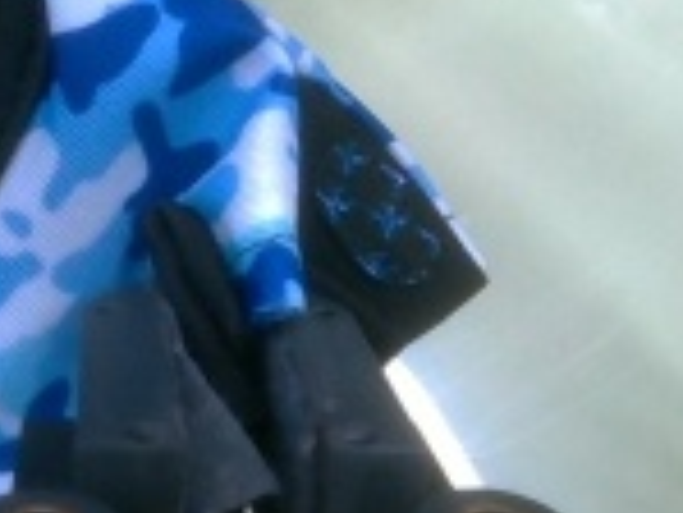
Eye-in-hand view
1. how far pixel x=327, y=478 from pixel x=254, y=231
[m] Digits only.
0.030
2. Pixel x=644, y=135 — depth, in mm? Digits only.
272
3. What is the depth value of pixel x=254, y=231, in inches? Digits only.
3.5
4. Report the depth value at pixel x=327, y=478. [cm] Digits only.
6.6
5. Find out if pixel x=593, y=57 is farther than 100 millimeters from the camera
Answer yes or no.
yes
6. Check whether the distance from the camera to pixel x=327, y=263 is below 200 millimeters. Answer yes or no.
yes
